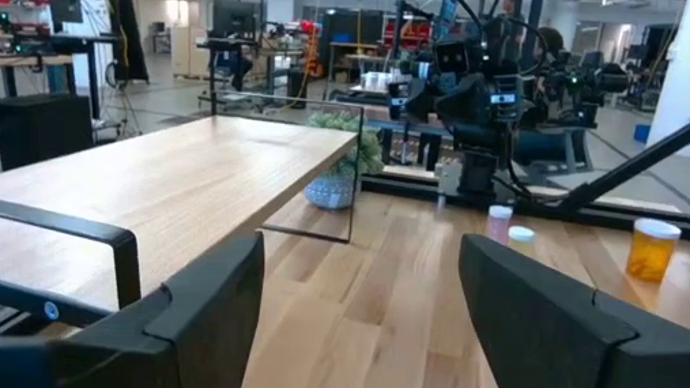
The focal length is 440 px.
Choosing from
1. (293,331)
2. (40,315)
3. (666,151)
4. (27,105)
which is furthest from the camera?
(27,105)

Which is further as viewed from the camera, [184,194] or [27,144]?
[27,144]

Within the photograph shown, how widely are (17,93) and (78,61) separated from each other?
668 millimetres

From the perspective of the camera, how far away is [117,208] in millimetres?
256

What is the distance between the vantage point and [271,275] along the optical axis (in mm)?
484

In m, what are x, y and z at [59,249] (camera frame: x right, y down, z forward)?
(-0.138, 0.027, 0.208)

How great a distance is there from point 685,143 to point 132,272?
2.400 ft

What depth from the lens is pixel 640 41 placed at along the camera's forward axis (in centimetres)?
394.9

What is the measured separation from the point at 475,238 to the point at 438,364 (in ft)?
0.991

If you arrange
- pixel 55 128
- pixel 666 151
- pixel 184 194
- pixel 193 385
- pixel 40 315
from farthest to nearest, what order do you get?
pixel 55 128
pixel 666 151
pixel 184 194
pixel 40 315
pixel 193 385

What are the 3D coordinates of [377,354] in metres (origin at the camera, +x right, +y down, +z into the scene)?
(0.027, 0.135, 0.377)

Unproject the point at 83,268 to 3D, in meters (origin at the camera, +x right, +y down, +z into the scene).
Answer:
(-0.118, 0.034, 0.195)

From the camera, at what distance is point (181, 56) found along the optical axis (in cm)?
456.8

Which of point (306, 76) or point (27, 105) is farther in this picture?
point (306, 76)

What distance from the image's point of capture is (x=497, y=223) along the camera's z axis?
558 millimetres

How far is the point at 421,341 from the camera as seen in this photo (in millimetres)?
398

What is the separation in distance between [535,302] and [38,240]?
0.232 meters

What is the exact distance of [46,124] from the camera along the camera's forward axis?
114.02 inches

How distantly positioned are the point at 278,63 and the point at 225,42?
0.549m

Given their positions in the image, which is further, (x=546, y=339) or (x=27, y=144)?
(x=27, y=144)

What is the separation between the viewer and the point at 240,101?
438.9cm

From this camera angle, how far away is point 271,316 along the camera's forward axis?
41.4 centimetres

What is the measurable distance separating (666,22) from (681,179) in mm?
1557
